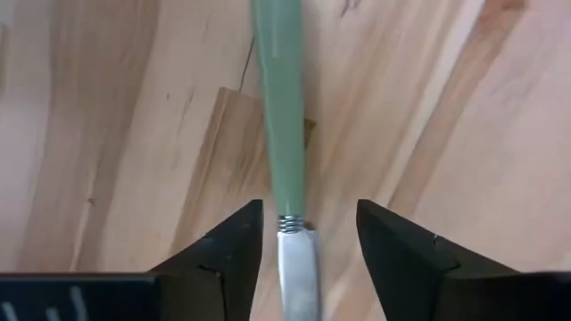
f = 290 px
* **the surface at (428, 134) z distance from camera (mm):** 127
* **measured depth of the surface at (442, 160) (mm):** 129
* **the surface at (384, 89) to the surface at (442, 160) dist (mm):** 42
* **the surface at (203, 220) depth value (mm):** 135
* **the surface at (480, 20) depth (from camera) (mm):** 117
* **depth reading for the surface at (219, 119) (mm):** 125
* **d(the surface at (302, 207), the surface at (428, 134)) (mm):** 64
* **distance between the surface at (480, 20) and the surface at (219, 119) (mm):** 116
